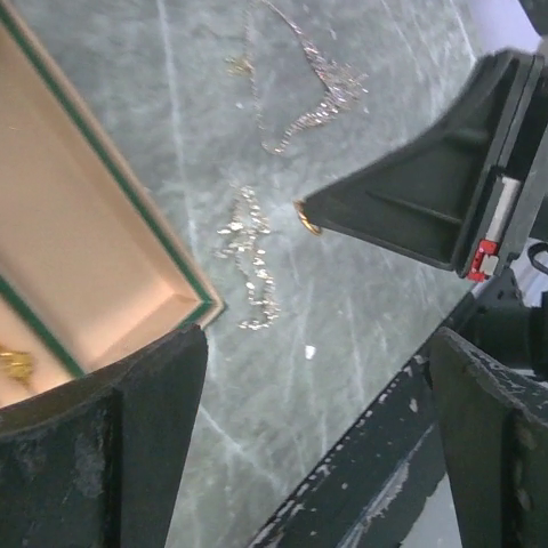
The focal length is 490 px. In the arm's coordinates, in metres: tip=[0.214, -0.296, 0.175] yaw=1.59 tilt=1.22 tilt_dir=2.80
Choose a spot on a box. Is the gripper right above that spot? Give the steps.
Box: pixel (26, 273)
Going straight down, the gripper lands at: (112, 347)
Error right in the image ≈ -0.053 m
Error up in the image ≈ 0.028 m
Image right, in the arm's axes = (cos(yaw), sin(yaw)) = (cos(1.59), sin(1.59)) = (-0.019, 1.000)
Image up, in the arm's axes = (-sin(yaw), cos(yaw)) = (-1.000, -0.019)
Move = error right · image right + error up · image up = -0.053 · (-0.019, 1.000) + 0.028 · (-1.000, -0.019) = (-0.027, -0.054) m
Goal = tip + move = (0.214, -0.296) + (-0.027, -0.054) = (0.187, -0.350) m
Length of the move = √((-0.027)² + (-0.054)²) = 0.060 m
Lined up (within 0.02 m)? 0.060 ≥ 0.02, so no
